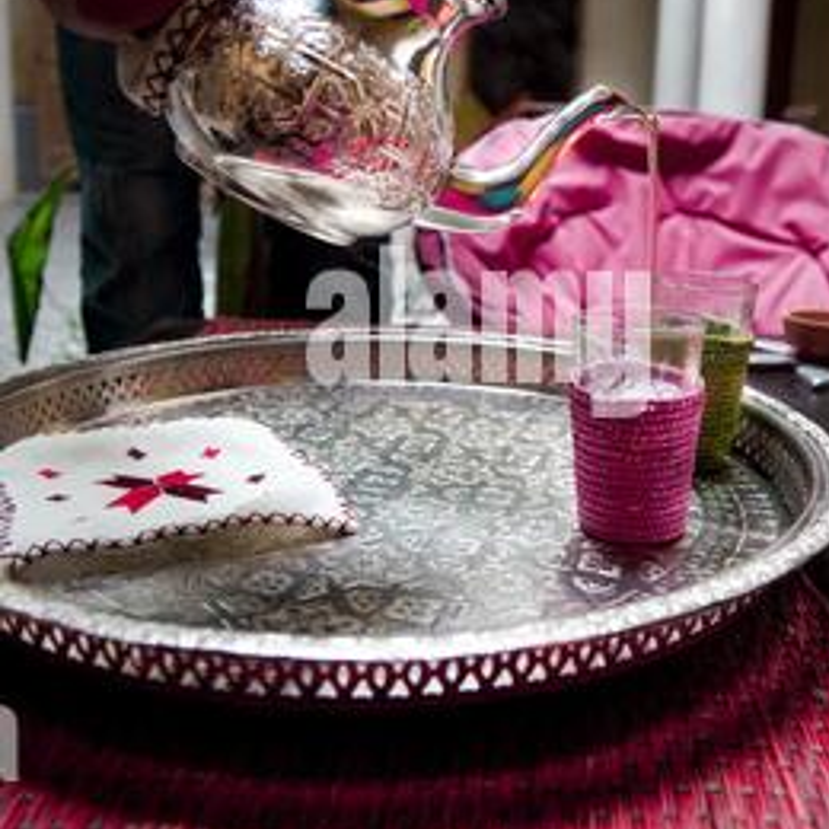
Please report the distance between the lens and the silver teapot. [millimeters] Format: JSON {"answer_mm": 611}
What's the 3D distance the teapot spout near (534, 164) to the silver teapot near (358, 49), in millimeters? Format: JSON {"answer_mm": 115}
